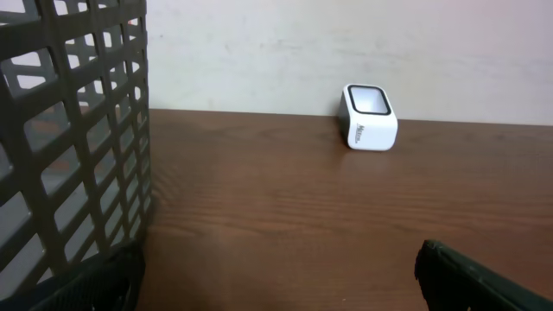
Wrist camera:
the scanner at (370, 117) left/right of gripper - right
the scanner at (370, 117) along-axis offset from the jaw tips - 15.7 in
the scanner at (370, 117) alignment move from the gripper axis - 6.3 in to the right, 3.2 in down
